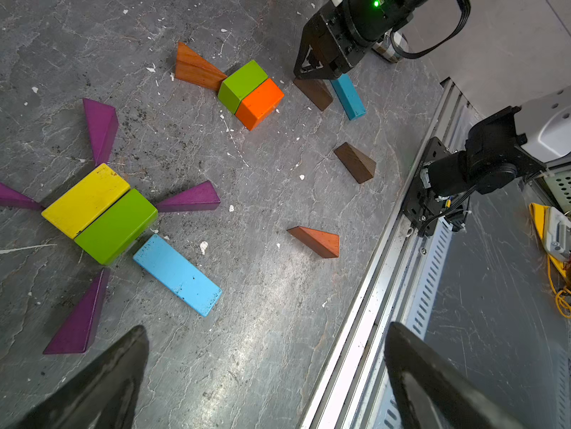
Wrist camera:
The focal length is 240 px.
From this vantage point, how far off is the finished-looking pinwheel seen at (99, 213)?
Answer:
It's about 18.9 cm away.
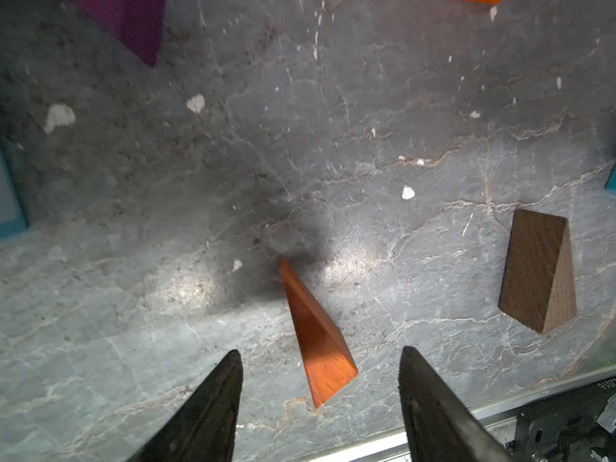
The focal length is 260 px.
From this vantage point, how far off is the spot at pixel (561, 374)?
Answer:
It's about 19.8 cm away.
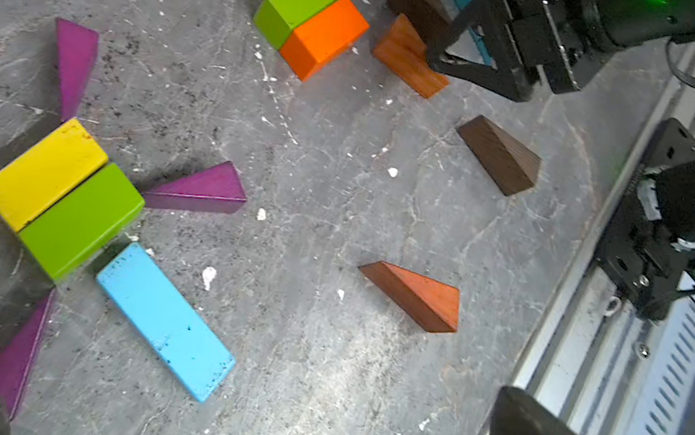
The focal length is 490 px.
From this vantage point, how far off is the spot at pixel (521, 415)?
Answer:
It's about 9.3 cm away.
